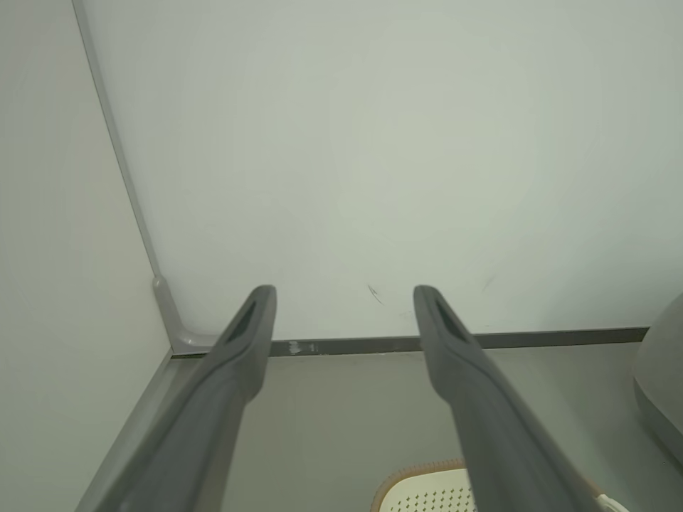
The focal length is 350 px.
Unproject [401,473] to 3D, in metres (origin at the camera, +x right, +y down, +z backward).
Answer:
(0.082, 0.296, -0.448)

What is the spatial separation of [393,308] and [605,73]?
0.665 meters

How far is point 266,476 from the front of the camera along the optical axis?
63.9cm

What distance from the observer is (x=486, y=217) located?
0.775 metres

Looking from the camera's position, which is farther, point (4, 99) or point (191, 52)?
point (191, 52)

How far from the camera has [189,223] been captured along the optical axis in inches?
31.73

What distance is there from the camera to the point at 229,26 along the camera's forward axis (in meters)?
0.647

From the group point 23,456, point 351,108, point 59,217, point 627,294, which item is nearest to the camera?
point 23,456

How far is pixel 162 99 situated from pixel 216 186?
0.193 metres

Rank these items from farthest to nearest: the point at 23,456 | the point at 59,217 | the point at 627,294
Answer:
1. the point at 627,294
2. the point at 59,217
3. the point at 23,456

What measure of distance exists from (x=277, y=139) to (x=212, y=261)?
332mm

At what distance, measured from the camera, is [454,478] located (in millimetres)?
477

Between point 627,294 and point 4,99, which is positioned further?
point 627,294

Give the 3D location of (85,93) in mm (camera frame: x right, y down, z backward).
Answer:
(-478, -305, -653)

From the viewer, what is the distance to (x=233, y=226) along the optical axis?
805 millimetres

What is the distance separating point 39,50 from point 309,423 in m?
0.834

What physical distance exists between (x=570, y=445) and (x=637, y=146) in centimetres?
64.1

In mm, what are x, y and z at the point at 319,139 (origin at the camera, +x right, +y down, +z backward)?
(-45, -240, -720)

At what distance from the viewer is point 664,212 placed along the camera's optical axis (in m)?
0.750

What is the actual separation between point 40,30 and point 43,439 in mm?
638

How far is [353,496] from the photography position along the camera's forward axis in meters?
0.596

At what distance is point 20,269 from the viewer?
0.484 metres

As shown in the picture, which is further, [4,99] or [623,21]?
[623,21]
